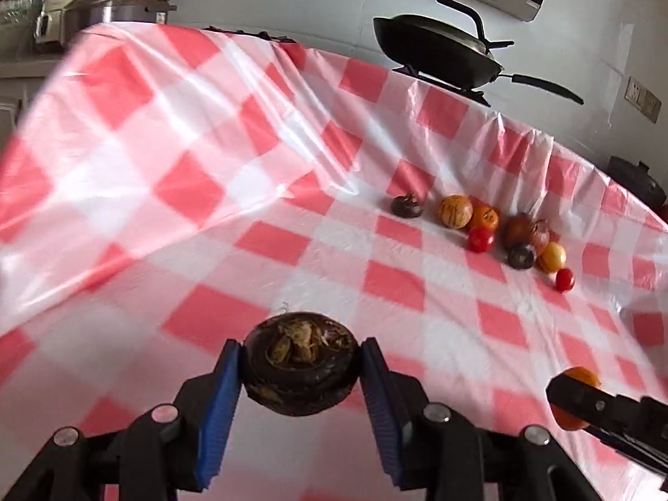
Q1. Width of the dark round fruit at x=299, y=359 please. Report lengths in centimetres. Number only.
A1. 3.9

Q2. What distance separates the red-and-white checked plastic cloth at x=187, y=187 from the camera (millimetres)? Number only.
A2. 277

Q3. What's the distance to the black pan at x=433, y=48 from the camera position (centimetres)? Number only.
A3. 53.9

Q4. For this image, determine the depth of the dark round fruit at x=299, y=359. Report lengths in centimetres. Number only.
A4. 10.6

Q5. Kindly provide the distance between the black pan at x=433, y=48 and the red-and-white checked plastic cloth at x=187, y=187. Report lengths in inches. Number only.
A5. 22.1

